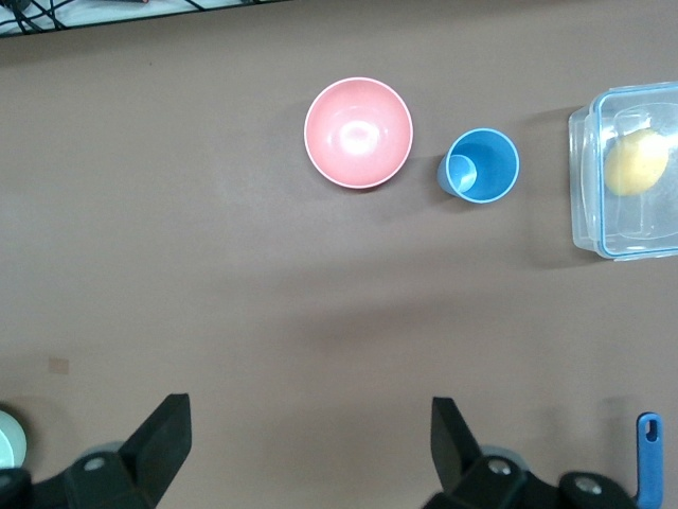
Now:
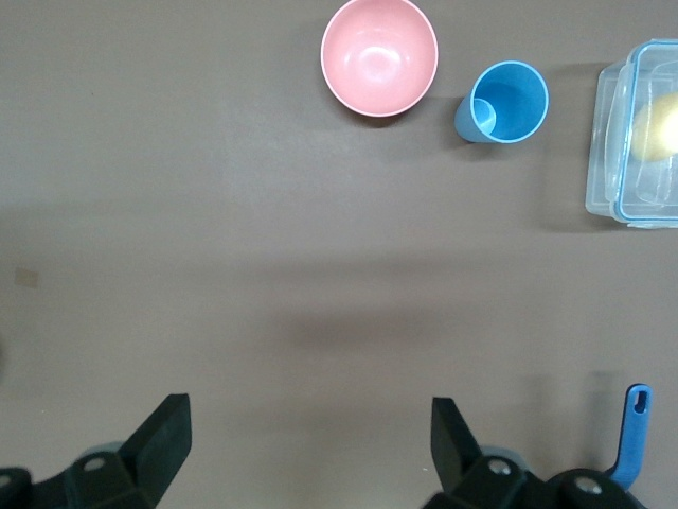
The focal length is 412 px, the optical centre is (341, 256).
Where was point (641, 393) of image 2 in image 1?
[651, 422]
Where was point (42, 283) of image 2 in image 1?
[73, 369]
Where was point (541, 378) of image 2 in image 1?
[554, 410]
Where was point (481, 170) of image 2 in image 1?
[468, 220]
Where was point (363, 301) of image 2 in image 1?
[372, 355]
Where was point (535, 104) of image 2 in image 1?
[507, 164]
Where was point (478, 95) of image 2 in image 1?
[456, 154]
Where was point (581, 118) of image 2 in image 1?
[557, 160]
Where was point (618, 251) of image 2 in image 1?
[611, 281]
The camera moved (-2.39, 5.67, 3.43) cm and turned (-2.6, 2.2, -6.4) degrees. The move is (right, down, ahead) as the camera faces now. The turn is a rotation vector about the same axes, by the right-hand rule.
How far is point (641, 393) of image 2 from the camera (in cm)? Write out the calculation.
In image 1: (651, 422)
Lens distortion: small
With the camera's turn undone = (651, 422) rotated by (2.6, -2.2, 6.4) degrees = (603, 428)
Shift in x = 603 - 641 = -38 px
Pixels from centre = 603 - 341 = 262 px
Depth = (focal length · move right - pixels from centre · move ahead) / shift = (412 · (-2.39) - 262 · 3.43) / (-38) = (-984.68 - 898.66) / (-38) = -1883.34 / (-38) = 49.6 cm
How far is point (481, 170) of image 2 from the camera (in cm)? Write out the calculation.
In image 1: (468, 220)
Lens distortion: small
With the camera's turn undone = (468, 220) rotated by (2.6, -2.2, 6.4) degrees = (456, 215)
Shift in y = 215 - 170 = 45 px
Pixels from centre = 215 - 256 = -41 px
Depth = (focal length · move down - pixels from centre · move ahead) / shift = (412 · 5.67 - (-41) · 3.43) / 45 = (2336.04 - (-140.63)) / 45 = 2476.67 / 45 = 55.0 cm
